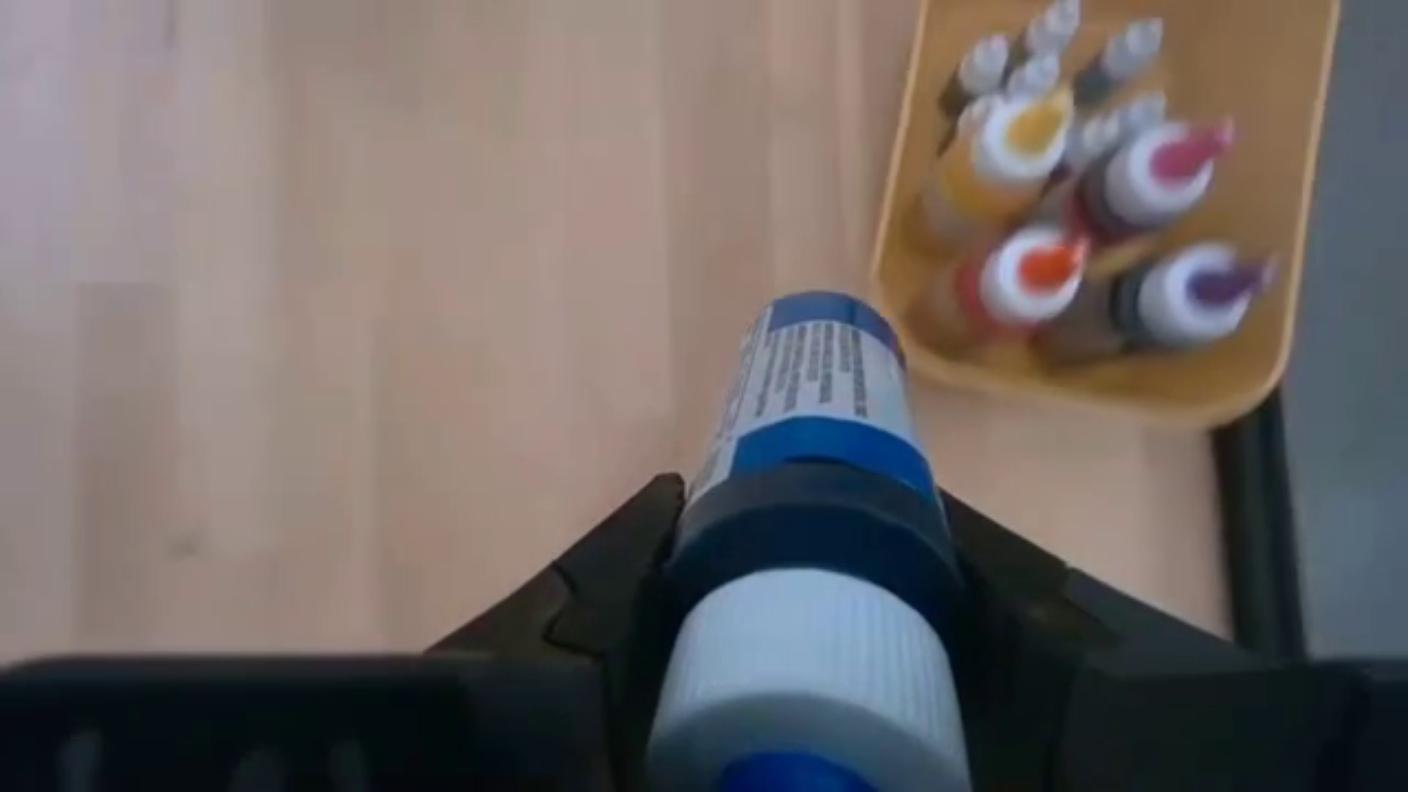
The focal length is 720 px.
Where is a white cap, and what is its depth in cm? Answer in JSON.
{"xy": [808, 672], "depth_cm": 5.9}
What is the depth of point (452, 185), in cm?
33.6
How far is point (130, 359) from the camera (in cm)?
33.3
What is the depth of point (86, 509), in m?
0.328
